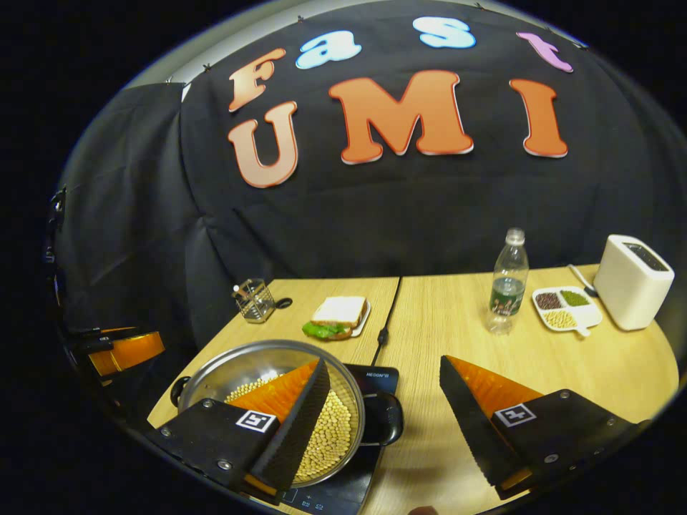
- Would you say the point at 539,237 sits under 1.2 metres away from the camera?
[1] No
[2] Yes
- [2]
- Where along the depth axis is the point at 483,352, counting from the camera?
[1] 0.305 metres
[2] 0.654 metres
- [1]
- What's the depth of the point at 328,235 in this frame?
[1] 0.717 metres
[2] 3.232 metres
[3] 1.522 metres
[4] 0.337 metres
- [1]
